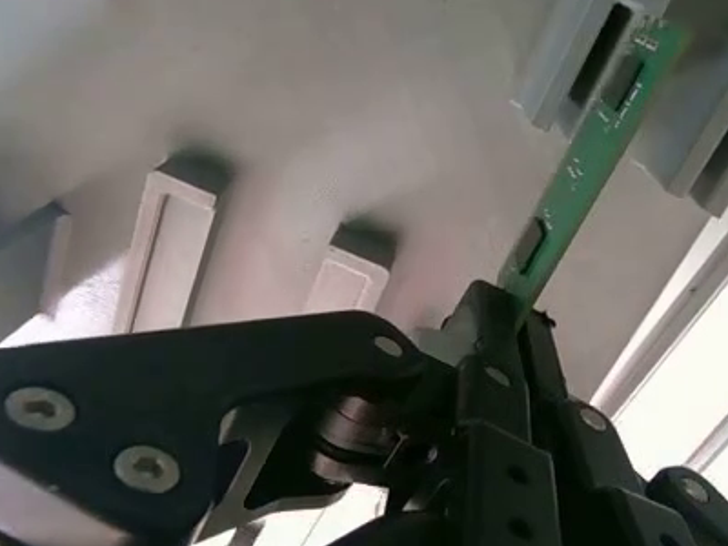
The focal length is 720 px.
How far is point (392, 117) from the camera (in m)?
0.182
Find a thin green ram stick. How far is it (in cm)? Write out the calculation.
Location: (606, 130)
Opposite edges: (513, 294), (666, 23)
Span in the image = √((666 - 513)² + (294 - 23)²) = 311 px
Actual span ≈ 6.5 cm
Distance = focal length × actual span / span in the image = 720 × 6.5 / 311 = 15.0 cm
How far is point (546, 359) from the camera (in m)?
0.148
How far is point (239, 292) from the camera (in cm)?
20.5
